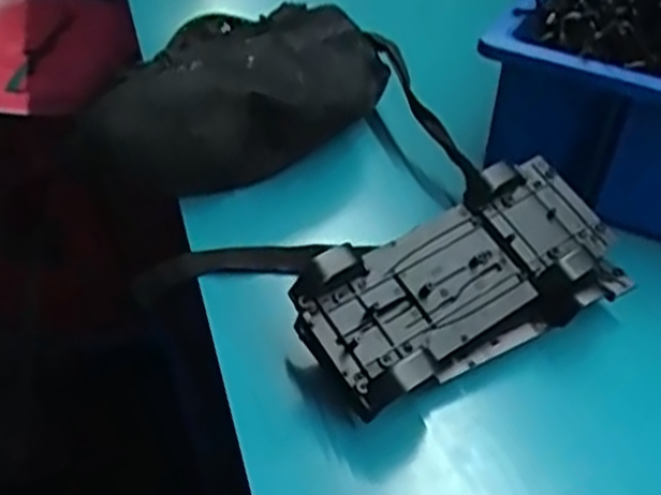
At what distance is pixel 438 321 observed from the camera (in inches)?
17.33

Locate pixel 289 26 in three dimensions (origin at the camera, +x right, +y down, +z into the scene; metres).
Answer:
(-0.034, -0.180, 0.662)

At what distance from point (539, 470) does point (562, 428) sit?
0.036 meters

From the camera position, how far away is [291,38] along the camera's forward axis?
2.120ft

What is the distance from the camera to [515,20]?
567 millimetres

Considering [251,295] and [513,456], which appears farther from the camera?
[251,295]

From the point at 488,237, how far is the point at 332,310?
114 mm

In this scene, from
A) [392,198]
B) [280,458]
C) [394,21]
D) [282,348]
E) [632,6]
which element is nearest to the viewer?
[280,458]

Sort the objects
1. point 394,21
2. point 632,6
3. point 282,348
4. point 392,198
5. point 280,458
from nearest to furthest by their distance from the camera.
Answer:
point 280,458 → point 282,348 → point 632,6 → point 392,198 → point 394,21

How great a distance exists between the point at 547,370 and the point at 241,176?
239 millimetres

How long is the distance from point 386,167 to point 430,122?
5.2 cm

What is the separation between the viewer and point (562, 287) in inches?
18.11

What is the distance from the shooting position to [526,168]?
19.95 inches

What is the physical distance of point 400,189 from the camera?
2.119 feet

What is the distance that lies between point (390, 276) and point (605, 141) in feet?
0.610

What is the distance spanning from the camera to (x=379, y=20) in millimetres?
1089

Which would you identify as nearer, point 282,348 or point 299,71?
point 282,348

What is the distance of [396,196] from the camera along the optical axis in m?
0.644

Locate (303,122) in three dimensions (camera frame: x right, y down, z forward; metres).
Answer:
(-0.019, -0.086, 0.564)

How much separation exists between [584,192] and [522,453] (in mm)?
215

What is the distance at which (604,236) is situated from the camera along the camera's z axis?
0.500 meters

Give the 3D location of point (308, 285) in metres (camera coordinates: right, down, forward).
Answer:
(-0.011, 0.019, 0.415)
